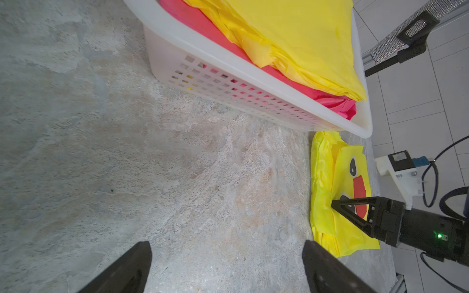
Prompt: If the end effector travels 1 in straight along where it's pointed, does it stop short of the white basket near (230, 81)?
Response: yes

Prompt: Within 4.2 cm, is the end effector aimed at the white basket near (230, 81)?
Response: no

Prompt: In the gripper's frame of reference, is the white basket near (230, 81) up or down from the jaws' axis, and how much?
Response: up by 2.9 in

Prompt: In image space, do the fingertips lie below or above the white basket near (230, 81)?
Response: below

